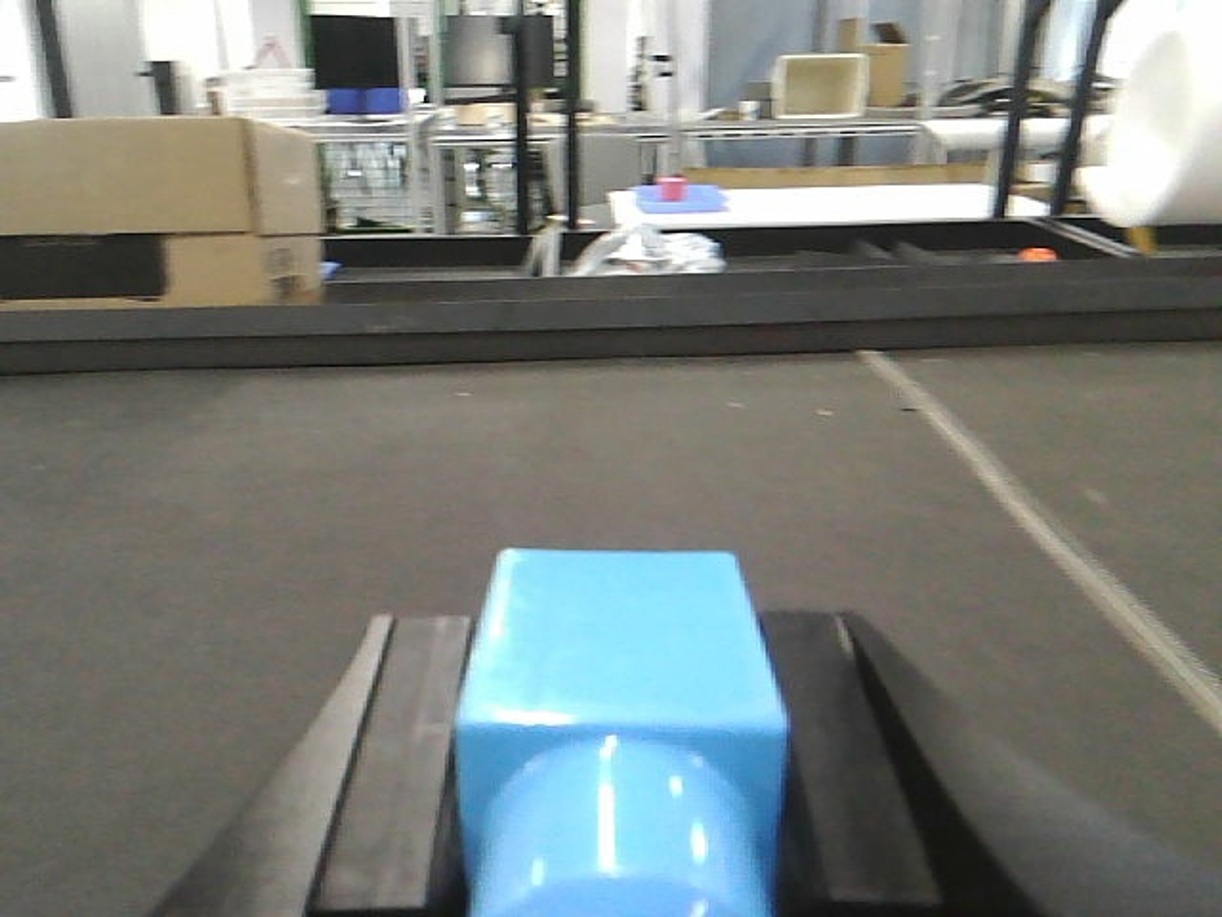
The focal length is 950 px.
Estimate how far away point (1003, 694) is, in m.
0.568
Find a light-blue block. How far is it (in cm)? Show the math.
Position in the image: (621, 740)
Endpoints: (457, 733), (785, 733)
Size in the image = 785 - 457 = 328 px
Real size ~ 3.0 cm
Depth = focal length * real size / size in the image = 950 * 3.0 / 328 = 8.7 cm
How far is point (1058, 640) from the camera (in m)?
0.614
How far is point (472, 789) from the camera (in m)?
0.086
